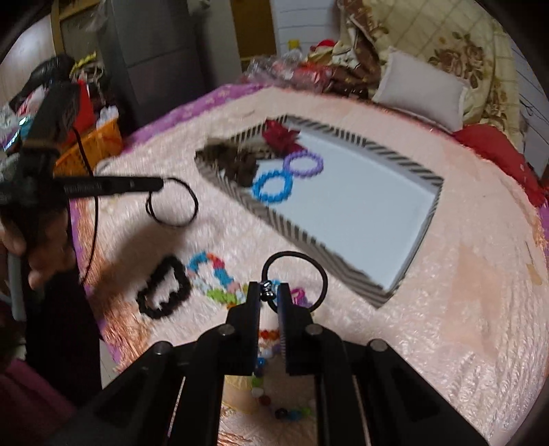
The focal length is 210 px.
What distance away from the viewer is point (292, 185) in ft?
0.94

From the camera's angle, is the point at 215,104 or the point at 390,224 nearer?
the point at 390,224

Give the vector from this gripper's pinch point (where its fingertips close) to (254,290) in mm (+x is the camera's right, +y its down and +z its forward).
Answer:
(-7, -7, -19)

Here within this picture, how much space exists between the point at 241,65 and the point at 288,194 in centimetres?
152.4

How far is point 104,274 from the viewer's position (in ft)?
0.75

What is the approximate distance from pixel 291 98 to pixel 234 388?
748 millimetres

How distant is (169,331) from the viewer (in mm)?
177

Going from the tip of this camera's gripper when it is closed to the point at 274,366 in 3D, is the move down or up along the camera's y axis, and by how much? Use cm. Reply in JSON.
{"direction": "down", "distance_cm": 7.4}

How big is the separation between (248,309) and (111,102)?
153.4 centimetres

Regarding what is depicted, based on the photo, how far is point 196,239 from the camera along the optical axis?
249 millimetres

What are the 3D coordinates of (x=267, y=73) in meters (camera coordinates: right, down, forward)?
(0.013, -0.762, 0.780)

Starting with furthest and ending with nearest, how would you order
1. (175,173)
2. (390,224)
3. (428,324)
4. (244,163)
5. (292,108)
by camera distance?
(292,108) > (175,173) > (244,163) > (390,224) > (428,324)

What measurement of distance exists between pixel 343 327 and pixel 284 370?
64mm

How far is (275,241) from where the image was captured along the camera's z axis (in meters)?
0.23

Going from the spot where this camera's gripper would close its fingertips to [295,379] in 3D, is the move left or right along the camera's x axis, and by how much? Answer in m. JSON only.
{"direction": "right", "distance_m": 0.024}

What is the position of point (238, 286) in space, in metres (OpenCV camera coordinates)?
(-0.027, 0.052, 0.203)

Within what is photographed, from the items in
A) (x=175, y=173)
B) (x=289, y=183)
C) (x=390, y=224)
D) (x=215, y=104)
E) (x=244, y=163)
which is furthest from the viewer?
(x=215, y=104)

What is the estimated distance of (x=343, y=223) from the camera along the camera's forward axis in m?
0.24

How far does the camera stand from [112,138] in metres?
0.46

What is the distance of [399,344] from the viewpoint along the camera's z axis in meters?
0.14

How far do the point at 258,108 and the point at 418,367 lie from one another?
678 millimetres

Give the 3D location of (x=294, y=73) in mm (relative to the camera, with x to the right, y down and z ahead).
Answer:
(141, -761, 768)

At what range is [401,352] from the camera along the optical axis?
137mm

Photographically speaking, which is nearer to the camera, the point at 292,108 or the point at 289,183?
the point at 289,183

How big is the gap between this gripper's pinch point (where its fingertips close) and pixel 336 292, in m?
0.09

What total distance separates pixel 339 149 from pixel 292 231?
229mm
